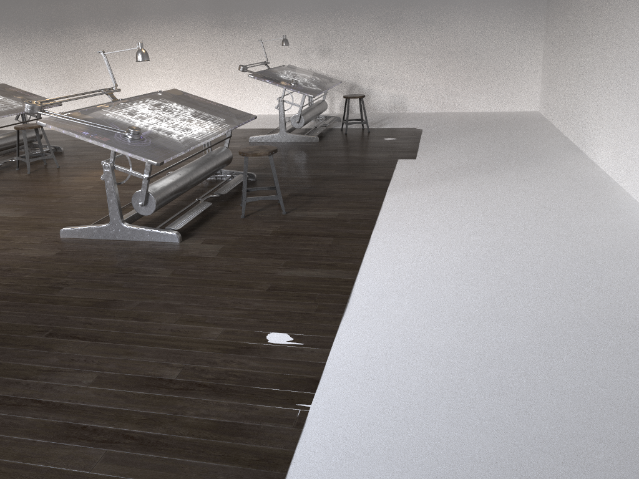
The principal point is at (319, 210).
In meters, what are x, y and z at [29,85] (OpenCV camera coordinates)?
(-5.79, -2.49, 11.02)

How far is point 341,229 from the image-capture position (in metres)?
4.10

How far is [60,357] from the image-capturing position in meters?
2.59

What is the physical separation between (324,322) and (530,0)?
7.76m

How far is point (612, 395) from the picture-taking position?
2.17 metres

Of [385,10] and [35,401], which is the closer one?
[35,401]

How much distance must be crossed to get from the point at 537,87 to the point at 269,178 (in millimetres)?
5569

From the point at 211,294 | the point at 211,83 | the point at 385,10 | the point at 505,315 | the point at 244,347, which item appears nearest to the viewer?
the point at 244,347

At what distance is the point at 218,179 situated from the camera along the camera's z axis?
568 cm

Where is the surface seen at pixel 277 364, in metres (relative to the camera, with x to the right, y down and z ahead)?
(-0.19, 0.69, 2.46)

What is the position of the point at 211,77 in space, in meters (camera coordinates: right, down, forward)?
(-1.99, -2.45, 10.17)

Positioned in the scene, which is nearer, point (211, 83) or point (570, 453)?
point (570, 453)

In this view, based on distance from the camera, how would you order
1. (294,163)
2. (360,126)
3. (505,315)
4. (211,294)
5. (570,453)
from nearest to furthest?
(570,453), (505,315), (211,294), (294,163), (360,126)

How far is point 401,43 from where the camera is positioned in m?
9.28

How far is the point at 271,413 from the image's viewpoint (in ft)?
7.04

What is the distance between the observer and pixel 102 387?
7.74 feet

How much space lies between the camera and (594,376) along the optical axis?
2285mm

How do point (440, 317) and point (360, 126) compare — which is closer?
point (440, 317)

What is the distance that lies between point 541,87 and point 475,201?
17.1 feet

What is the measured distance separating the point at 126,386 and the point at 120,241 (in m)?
1.88

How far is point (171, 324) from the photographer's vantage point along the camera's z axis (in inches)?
112

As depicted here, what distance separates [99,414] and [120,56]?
9479mm

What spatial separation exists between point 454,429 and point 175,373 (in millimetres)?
1200
